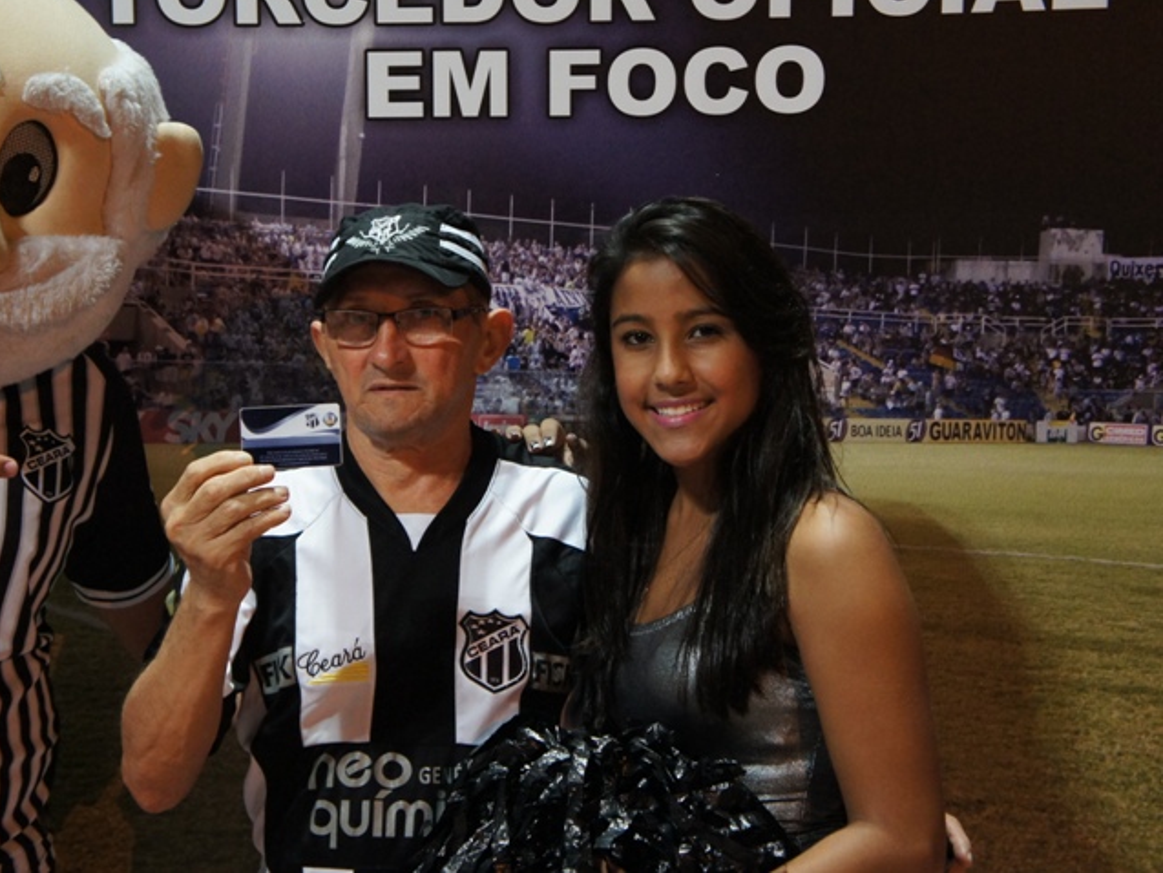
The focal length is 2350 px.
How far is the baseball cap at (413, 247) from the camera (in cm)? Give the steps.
Endpoints: (323, 265), (489, 253)
True size ≈ 15.7 cm
Size in pixels = √((489 - 323)² + (265 - 253)²) = 166 px
Distance from the camera = focal length · true size / size in pixels = 2350 · 15.7 / 166 = 222.3 cm
